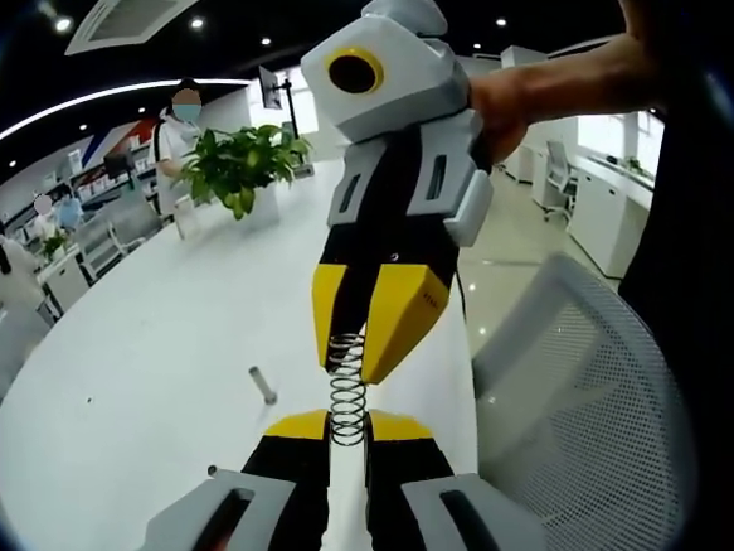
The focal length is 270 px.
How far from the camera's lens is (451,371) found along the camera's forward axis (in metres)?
0.29

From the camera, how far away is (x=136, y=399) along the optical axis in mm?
252

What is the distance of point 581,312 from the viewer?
0.593 feet

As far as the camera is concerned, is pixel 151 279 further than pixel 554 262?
Yes

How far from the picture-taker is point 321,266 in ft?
0.42

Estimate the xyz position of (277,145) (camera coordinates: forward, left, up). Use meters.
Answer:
(0.620, 0.232, 0.348)

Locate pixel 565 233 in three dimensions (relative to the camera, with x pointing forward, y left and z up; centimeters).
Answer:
(224.0, -212.7, 47.1)

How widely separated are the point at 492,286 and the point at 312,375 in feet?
5.34

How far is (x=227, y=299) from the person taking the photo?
1.477 ft

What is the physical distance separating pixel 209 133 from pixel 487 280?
176.2 cm

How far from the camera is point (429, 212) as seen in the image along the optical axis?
0.10 metres

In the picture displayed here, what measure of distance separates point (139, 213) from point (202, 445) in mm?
2265

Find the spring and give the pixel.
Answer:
(348, 388)

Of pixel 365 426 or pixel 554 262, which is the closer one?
pixel 365 426

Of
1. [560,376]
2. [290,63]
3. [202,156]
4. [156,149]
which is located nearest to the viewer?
[560,376]

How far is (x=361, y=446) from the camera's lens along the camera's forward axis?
0.727 feet

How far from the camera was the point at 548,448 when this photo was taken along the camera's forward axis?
0.589 ft

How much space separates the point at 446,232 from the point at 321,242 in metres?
0.53
